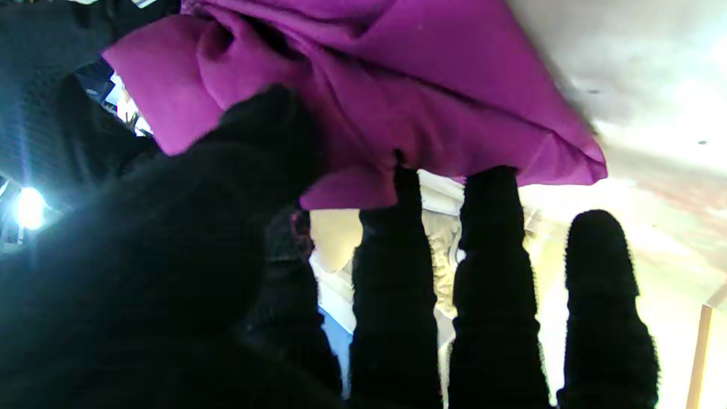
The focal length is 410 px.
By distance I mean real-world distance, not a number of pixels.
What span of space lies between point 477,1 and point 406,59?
0.82 inches

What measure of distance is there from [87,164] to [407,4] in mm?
157

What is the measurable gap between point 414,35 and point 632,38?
0.167 feet

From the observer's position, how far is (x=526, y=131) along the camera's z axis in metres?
0.125

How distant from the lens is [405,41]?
0.332ft

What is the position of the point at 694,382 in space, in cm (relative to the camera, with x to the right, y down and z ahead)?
(39.0, 20.9, 44.9)

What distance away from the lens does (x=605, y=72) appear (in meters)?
0.112

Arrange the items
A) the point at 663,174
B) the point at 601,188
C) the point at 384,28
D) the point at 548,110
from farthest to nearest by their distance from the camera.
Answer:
the point at 601,188
the point at 663,174
the point at 548,110
the point at 384,28

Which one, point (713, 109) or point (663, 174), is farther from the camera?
point (663, 174)

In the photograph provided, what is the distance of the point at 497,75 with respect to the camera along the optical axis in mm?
109

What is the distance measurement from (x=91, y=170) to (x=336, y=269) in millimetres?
643

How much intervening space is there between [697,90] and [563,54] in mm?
34

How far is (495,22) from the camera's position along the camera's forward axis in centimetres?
9.9

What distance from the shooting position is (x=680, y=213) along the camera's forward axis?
0.593 ft

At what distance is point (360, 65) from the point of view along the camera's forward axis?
0.348ft

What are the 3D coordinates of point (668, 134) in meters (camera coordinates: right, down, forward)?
(0.095, -0.022, 0.123)

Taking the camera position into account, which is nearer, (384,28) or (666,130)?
(384,28)

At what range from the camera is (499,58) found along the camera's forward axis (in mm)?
105

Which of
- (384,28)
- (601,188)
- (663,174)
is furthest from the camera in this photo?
(601,188)

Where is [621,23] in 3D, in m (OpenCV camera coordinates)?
(0.059, -0.041, 0.092)

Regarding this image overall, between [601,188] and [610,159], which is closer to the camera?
[610,159]

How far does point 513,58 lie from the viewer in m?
0.106

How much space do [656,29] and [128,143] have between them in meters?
0.203
